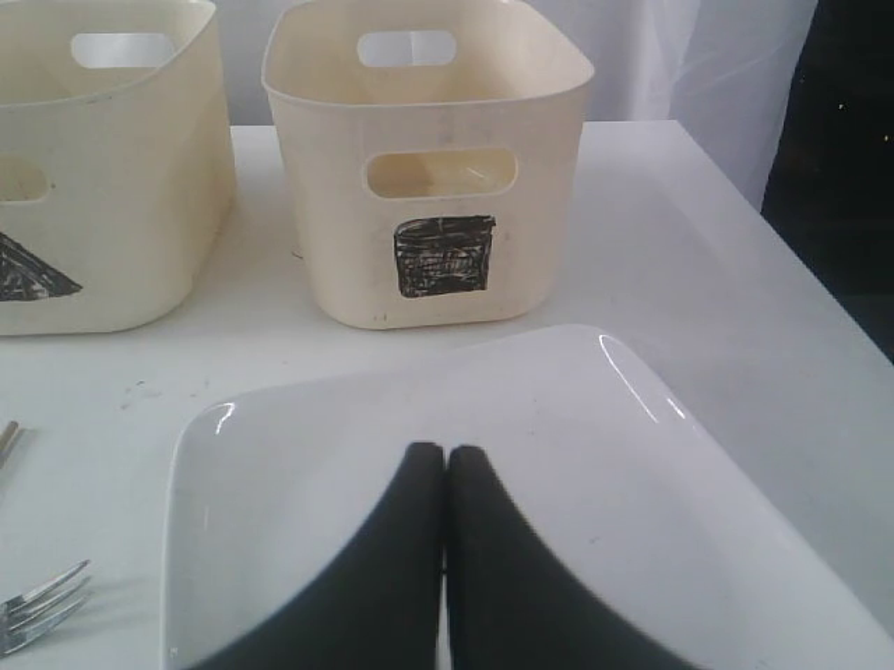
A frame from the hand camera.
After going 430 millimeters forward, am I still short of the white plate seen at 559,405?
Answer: no
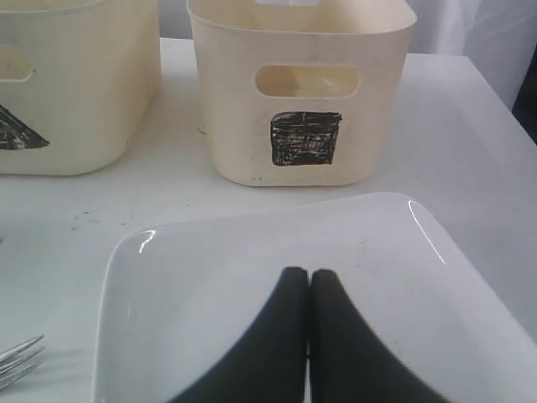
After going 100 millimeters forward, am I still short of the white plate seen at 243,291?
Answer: yes
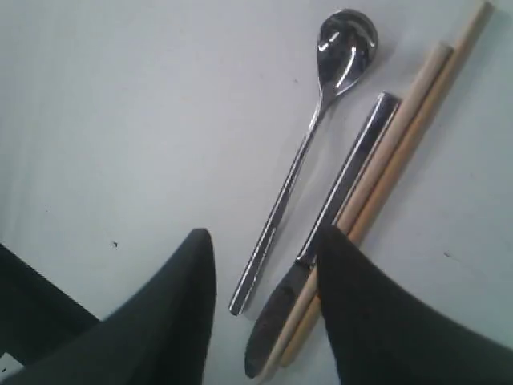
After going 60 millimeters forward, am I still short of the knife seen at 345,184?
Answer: yes
